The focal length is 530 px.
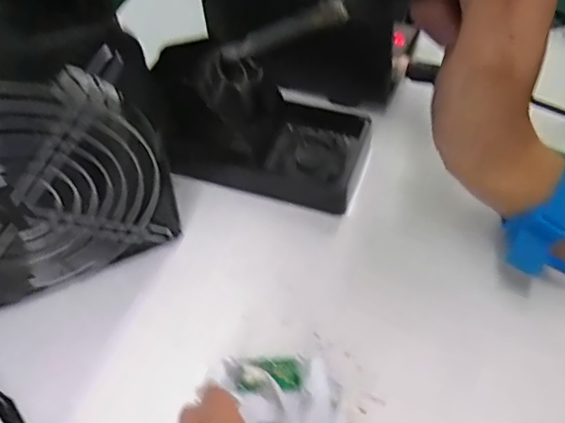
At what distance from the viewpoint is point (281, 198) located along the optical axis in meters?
0.34

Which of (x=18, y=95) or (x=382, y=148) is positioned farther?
(x=382, y=148)

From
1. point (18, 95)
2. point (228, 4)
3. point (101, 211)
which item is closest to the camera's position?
point (18, 95)

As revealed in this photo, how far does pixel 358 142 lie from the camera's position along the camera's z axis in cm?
36.4

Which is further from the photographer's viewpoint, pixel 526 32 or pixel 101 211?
pixel 101 211

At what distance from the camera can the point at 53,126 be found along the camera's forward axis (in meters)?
0.22

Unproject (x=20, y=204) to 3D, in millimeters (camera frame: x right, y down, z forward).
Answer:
(-119, -3, 242)

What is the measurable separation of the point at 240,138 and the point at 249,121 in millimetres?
12

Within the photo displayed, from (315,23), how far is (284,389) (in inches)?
7.10

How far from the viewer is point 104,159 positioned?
0.25 m

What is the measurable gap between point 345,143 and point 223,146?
0.290ft

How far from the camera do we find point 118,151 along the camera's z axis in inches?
9.74

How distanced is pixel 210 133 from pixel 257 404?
6.29 inches

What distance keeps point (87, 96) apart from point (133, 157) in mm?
39

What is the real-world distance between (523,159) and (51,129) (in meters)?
0.22

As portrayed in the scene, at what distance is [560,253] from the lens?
291 millimetres

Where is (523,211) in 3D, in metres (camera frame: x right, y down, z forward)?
(0.129, 0.000, 0.286)

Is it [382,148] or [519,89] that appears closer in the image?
[519,89]

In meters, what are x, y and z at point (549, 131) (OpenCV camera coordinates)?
(0.192, -0.058, 0.385)

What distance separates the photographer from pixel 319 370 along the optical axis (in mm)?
263

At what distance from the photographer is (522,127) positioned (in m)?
0.26

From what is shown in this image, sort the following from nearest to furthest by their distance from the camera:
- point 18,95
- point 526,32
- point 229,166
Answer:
point 18,95
point 526,32
point 229,166

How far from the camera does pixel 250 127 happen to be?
1.069ft
